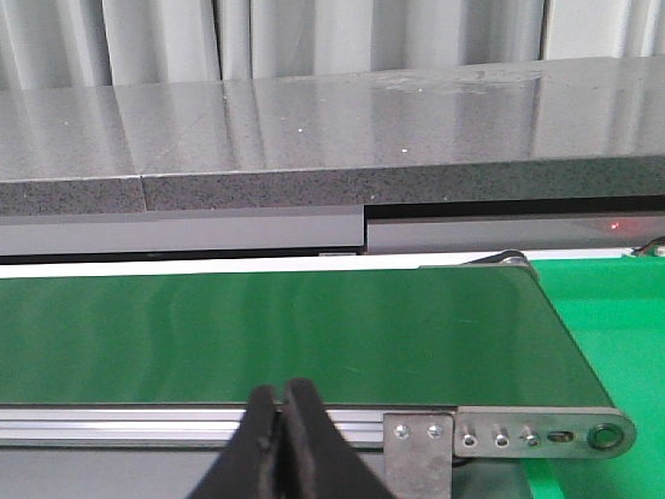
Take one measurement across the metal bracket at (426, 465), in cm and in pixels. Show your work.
Real size: about 3.2 cm
Endpoints: (386, 465), (452, 465)
Size in the image = 452 - 386 = 66 px
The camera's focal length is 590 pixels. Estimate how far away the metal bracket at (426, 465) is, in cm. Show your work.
Distance = focal length * real size / size in the image = 590 * 3.2 / 66 = 28.6 cm
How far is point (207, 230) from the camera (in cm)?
61.7
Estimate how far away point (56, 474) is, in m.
0.364
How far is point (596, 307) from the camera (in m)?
0.480
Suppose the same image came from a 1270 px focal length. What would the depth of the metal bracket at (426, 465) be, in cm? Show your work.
Distance = focal length * real size / size in the image = 1270 * 3.2 / 66 = 61.6 cm
